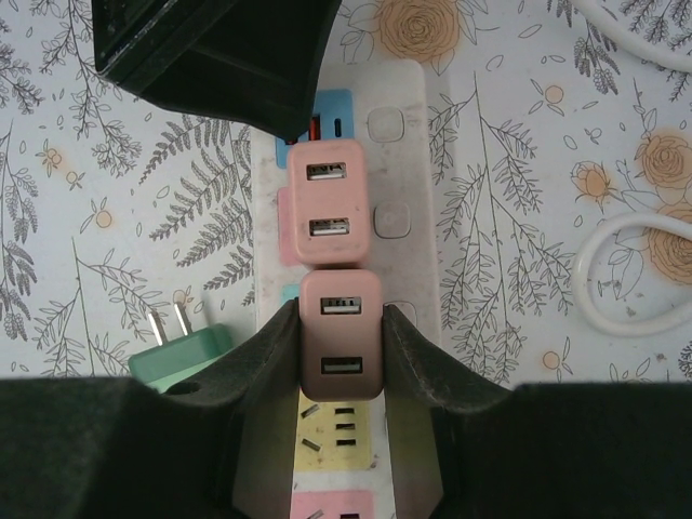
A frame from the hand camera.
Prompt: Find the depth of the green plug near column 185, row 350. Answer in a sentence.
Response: The depth is 18.5 cm.

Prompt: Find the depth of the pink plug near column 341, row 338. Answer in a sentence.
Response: The depth is 12.9 cm.

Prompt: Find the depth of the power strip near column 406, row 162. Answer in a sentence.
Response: The depth is 18.3 cm.

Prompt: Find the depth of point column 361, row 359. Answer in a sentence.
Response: The depth is 13.0 cm.

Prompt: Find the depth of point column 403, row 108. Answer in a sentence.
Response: The depth is 18.4 cm.

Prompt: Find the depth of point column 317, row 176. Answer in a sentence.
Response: The depth is 13.7 cm.

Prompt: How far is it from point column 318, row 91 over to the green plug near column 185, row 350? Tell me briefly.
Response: approx 12.7 cm

